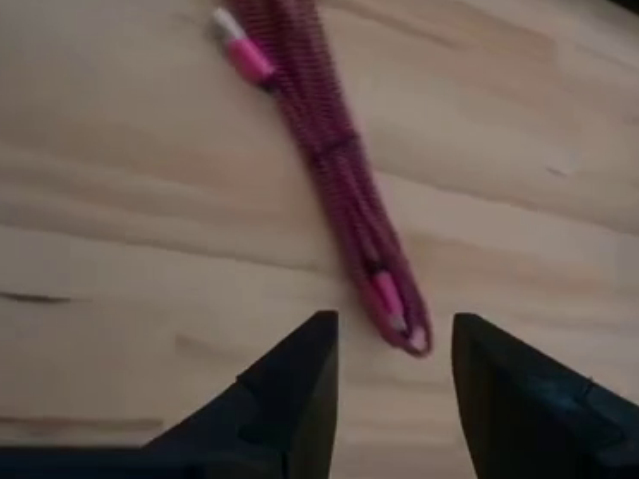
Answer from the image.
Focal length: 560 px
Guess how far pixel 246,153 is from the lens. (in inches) It's 8.5 in away.
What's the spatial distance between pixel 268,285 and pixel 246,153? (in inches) Estimated: 2.0 in.
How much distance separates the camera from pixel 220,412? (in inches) It's roughly 2.6 in from the lens.
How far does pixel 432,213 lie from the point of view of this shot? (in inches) Its depth is about 9.9 in.
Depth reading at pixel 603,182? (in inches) Its depth is about 11.7 in.
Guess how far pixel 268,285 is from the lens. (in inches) About 8.6 in.
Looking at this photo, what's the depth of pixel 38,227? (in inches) Close to 7.3 in.
